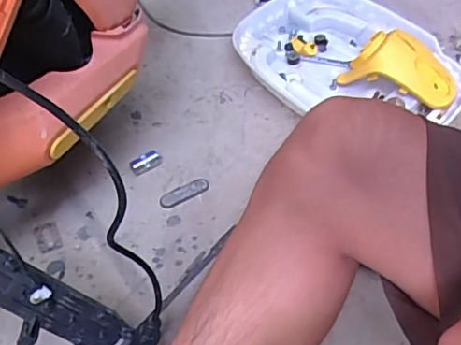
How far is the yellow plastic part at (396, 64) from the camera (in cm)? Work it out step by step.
Edge pixels: (339, 73), (452, 102)
Real size ≈ 18.0 cm
Size in the image = √((452 - 339)² + (102 - 73)²) = 117 px
Focal length ≈ 530 px
Distance = focal length × real size / size in the image = 530 × 18.0 / 117 = 81.5 cm
